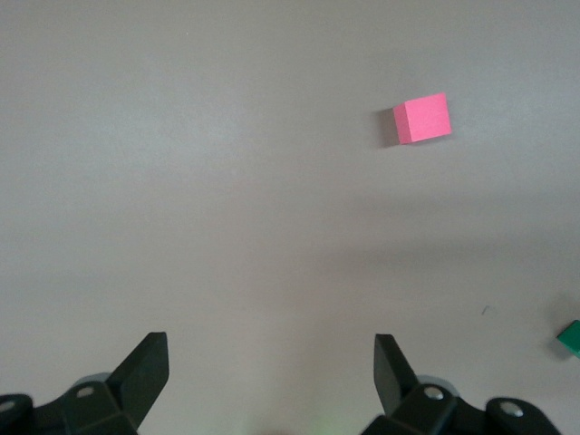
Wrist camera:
* **the spot at pixel <217, 17> depth estimate:** 54.0 cm
* **distance camera to the spot at pixel <166, 216>:** 59.4 cm
* **depth at the spot at pixel <74, 306>:** 62.2 cm
* **lens-to-spot at pixel <430, 280> distance:** 61.0 cm
* **range the spot at pixel <217, 17> to the spot at pixel <430, 280>:** 55.4 cm
* **the spot at pixel <120, 251> depth value:** 60.4 cm
* **the spot at pixel <332, 303> depth from viewpoint:** 61.8 cm
* **depth reading for the spot at pixel <433, 71>:** 55.2 cm
